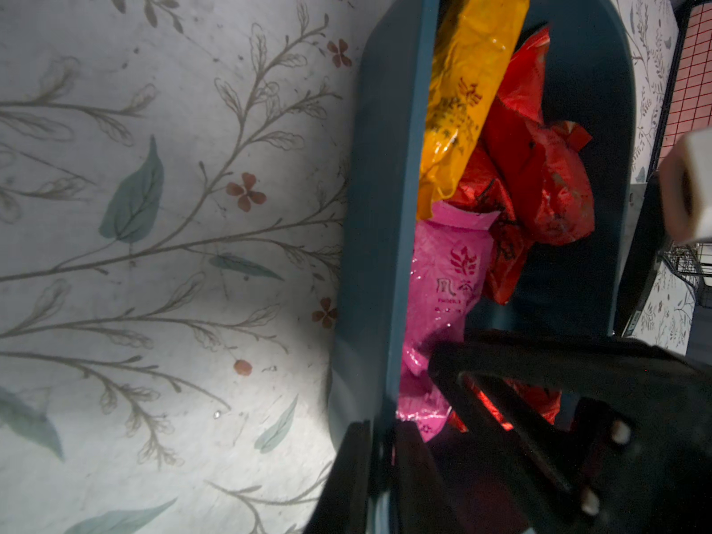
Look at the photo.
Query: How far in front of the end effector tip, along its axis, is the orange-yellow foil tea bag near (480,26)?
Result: The forward distance from the fingertips along the approach axis to the orange-yellow foil tea bag near (480,26) is 6.2 centimeters.
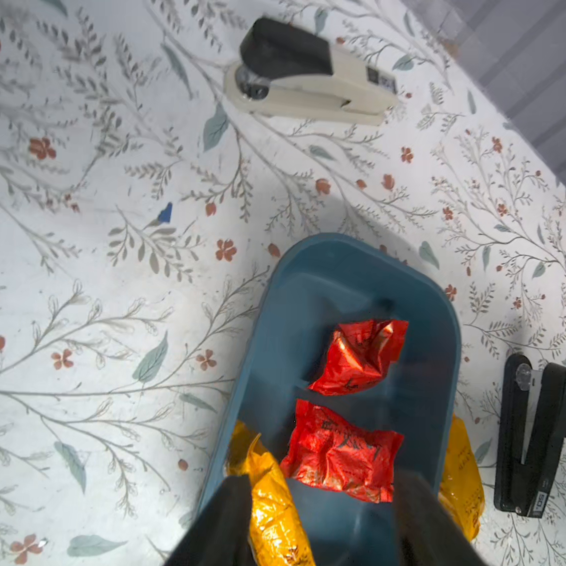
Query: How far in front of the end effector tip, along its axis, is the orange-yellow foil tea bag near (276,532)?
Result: The forward distance from the fingertips along the approach axis to the orange-yellow foil tea bag near (276,532) is 5.9 centimeters.
